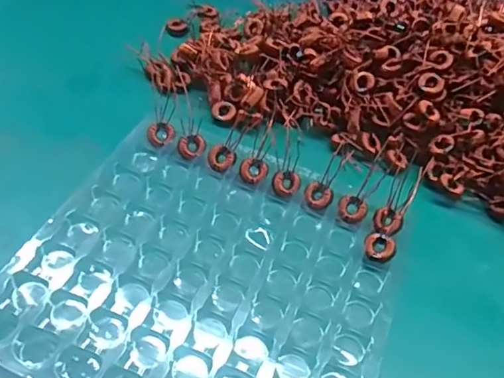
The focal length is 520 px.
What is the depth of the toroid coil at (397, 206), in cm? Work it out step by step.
Edges: (411, 167), (382, 233)
Physical span ≈ 6.9 cm
Apparent span = sqrt((411 - 382)^2 + (233 - 167)^2) = 72 px
Depth = focal length * physical span / apparent span = 520 * 6.9 / 72 = 49.8 cm
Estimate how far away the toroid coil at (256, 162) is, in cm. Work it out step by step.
Edges: (273, 121), (240, 177)
Physical span ≈ 6.5 cm
Apparent span = sqrt((273 - 240)^2 + (177 - 121)^2) = 65 px
Depth = focal length * physical span / apparent span = 520 * 6.5 / 65 = 52.0 cm
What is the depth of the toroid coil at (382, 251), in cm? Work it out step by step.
Edges: (364, 247), (396, 247)
Physical span ≈ 2.9 cm
Apparent span = 396 - 364 = 32 px
Depth = focal length * physical span / apparent span = 520 * 2.9 / 32 = 47.1 cm
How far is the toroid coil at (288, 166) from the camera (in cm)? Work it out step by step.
Edges: (292, 130), (279, 196)
Physical span ≈ 6.6 cm
Apparent span = sqrt((292 - 279)^2 + (196 - 130)^2) = 67 px
Depth = focal length * physical span / apparent span = 520 * 6.6 / 67 = 51.2 cm
